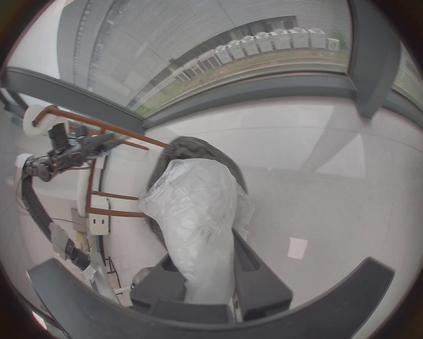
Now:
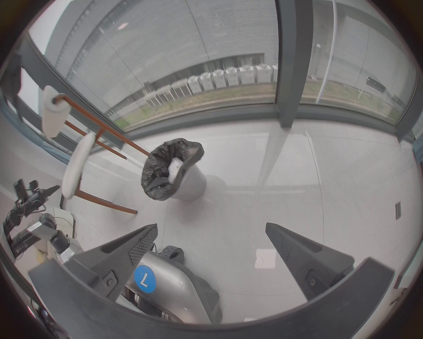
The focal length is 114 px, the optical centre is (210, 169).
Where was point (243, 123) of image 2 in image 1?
[304, 102]
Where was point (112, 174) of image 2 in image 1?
[136, 166]
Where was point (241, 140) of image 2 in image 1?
[301, 132]
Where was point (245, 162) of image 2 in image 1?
[308, 174]
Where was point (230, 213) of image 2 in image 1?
[272, 248]
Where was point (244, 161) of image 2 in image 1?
[306, 172]
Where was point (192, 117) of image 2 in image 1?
[222, 91]
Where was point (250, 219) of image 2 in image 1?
[296, 260]
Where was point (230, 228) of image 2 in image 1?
[268, 265]
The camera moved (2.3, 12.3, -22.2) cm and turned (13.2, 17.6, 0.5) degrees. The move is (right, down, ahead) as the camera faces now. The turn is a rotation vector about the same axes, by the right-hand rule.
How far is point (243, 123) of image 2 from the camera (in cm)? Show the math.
In image 1: (304, 102)
Lens distortion: too large to triangulate
Depth ≈ 67.6 cm
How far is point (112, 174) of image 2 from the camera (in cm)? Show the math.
In image 1: (136, 166)
Lens distortion: too large to triangulate
Depth ≈ 91.9 cm
